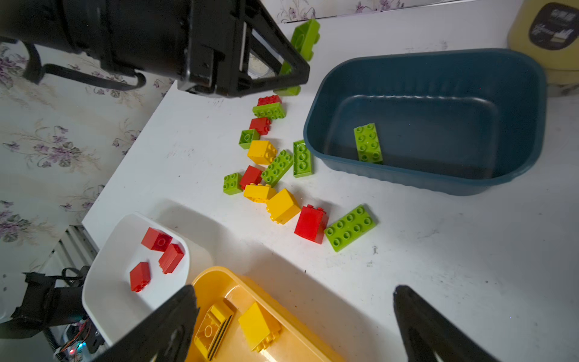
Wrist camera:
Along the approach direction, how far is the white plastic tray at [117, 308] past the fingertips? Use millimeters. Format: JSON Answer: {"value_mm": 169}
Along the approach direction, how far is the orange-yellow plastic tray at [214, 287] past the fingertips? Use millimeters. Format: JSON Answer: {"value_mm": 139}
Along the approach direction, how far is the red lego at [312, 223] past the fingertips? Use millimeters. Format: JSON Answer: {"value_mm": 158}
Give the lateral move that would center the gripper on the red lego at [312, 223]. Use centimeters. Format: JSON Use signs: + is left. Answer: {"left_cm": -2.8}
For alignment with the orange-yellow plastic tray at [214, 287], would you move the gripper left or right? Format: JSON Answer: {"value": "left"}
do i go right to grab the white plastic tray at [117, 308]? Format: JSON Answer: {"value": false}
